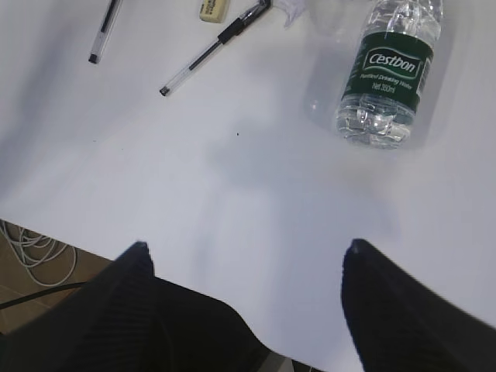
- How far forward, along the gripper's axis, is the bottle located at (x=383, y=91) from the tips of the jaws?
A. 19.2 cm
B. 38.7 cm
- A
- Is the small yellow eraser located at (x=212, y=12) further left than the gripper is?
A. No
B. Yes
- B
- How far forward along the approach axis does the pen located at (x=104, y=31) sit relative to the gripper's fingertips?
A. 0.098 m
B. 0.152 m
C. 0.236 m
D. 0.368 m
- D
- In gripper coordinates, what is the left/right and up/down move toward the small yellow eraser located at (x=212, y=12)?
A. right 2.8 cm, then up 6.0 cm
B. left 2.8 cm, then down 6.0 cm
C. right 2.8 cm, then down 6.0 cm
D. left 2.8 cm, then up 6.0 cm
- D
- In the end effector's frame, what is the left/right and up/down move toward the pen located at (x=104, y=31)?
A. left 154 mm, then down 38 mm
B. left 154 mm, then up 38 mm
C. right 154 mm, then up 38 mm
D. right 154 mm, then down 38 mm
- B
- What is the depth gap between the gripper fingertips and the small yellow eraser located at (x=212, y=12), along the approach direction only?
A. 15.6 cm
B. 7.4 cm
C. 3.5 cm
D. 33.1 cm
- D
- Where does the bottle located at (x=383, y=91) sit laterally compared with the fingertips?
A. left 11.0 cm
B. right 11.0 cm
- B
